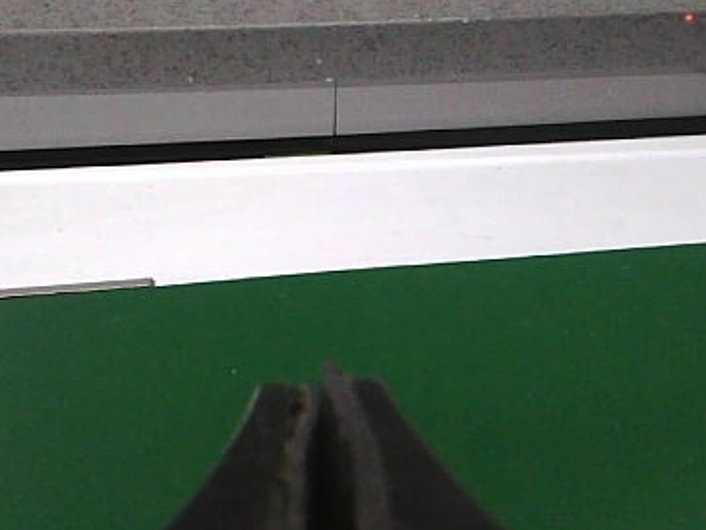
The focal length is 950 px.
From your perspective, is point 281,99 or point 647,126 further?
point 647,126

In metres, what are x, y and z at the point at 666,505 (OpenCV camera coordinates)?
(0.110, 0.085, 0.346)

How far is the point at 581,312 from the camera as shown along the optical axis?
41.7cm

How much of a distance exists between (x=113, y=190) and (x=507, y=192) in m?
0.244

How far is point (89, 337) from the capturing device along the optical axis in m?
0.396

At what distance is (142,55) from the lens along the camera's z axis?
0.547 m

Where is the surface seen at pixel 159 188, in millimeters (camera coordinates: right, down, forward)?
(-120, -47, 581)

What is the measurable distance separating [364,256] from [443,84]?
5.15 inches

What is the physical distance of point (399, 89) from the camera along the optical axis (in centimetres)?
59.2

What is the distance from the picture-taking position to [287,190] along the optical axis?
1.916 ft

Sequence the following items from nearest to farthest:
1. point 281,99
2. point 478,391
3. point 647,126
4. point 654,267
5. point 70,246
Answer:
point 478,391
point 654,267
point 70,246
point 281,99
point 647,126

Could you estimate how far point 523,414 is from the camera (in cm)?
37.4

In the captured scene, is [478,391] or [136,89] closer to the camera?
[478,391]

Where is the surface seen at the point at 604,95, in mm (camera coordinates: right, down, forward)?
(163, -110, 619)

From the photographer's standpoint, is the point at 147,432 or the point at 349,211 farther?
the point at 349,211

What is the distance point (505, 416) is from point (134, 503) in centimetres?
14.3

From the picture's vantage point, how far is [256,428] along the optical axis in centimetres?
10.5

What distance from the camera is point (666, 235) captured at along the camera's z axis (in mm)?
563

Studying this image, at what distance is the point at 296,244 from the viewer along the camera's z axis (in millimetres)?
547

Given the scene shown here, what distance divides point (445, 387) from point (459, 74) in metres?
0.265

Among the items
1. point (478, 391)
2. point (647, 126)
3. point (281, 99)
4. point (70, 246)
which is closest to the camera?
point (478, 391)

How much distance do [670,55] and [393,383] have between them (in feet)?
1.097

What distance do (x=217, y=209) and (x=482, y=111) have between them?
0.185 m
